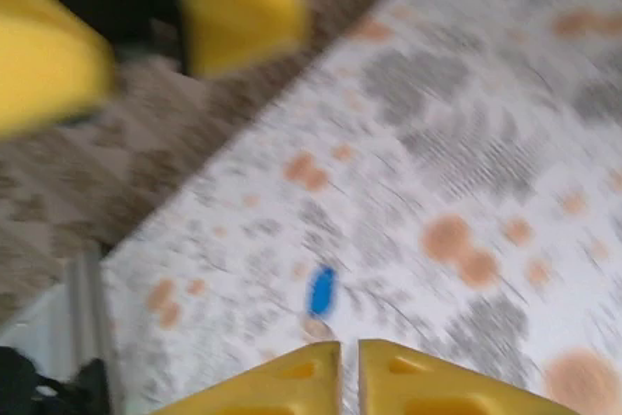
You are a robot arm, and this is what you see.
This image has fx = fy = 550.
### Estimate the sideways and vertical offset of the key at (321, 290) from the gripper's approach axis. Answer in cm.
You'd move 1.7 centimetres left and 22.6 centimetres down.

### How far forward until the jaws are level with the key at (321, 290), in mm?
301 millimetres more.

